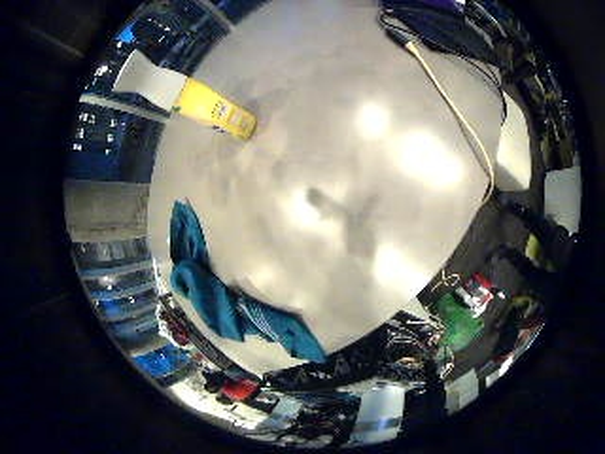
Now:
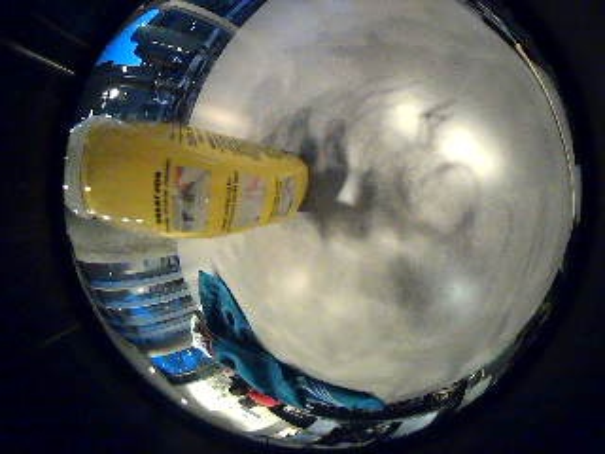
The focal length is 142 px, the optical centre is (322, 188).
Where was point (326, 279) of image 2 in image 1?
[256, 168]
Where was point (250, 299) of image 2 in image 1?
[211, 211]
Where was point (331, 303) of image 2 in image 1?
[257, 183]
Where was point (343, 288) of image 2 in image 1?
[263, 171]
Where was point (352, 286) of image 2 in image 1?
[267, 168]
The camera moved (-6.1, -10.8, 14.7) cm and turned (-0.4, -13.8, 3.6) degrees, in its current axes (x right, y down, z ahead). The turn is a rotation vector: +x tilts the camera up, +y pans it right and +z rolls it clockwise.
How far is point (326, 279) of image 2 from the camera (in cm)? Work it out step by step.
In image 1: (256, 168)
Lens distortion: too large to triangulate
Depth ≈ 10.8 cm
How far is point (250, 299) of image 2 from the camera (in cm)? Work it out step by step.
In image 1: (211, 211)
Lens distortion: too large to triangulate
Depth ≈ 16.5 cm
